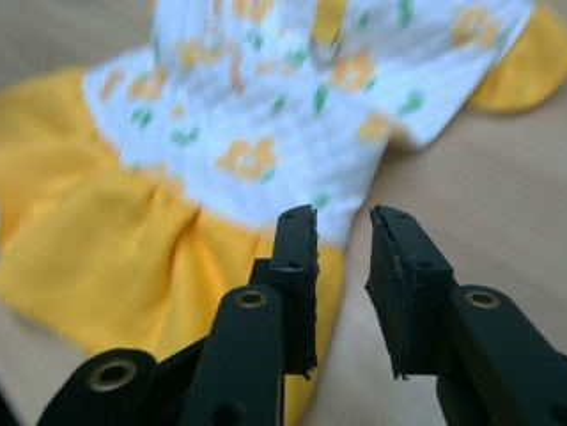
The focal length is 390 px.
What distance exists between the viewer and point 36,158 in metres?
0.213

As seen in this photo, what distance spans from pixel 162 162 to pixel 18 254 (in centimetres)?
7.4

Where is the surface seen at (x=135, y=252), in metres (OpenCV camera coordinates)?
(-0.063, 0.017, 0.170)

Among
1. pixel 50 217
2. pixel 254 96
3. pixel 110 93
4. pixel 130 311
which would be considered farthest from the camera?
pixel 110 93

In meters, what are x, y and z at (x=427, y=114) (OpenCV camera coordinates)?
(0.074, -0.050, 0.191)

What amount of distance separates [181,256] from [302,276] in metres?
0.103

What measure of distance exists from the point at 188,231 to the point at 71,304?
5.5 centimetres

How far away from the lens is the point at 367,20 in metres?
0.205

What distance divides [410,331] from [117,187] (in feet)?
0.504

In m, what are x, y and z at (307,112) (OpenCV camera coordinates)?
(0.012, -0.050, 0.192)

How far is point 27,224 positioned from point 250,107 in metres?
0.127

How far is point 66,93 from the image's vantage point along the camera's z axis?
24.0 cm

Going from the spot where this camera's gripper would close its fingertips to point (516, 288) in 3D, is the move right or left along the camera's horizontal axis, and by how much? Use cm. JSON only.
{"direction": "right", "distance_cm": 7.3}

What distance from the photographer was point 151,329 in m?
0.158

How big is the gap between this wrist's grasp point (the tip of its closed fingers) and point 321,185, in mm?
66

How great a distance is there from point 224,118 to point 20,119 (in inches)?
4.97

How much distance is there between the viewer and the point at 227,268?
159 millimetres

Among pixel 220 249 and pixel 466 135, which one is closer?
pixel 220 249

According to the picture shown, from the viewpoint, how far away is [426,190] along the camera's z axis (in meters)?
0.173

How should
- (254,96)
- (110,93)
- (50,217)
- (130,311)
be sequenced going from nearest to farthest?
(130,311)
(50,217)
(254,96)
(110,93)

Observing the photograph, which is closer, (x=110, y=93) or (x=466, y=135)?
(x=466, y=135)

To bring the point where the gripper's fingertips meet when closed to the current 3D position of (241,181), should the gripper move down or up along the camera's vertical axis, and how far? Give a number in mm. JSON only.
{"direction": "up", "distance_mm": 21}

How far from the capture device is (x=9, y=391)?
0.155 m

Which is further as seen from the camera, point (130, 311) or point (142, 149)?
point (142, 149)

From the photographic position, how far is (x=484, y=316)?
0.062m

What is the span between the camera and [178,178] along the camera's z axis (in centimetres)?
19.2

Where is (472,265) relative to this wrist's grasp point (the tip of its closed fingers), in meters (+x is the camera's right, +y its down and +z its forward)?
(0.059, 0.015, 0.038)
